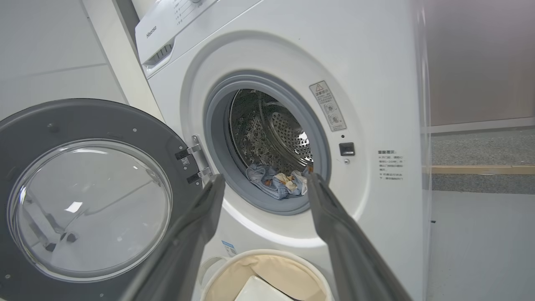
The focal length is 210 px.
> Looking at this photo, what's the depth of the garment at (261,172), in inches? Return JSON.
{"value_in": 24.0}
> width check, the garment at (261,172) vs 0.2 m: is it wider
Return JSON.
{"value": false}
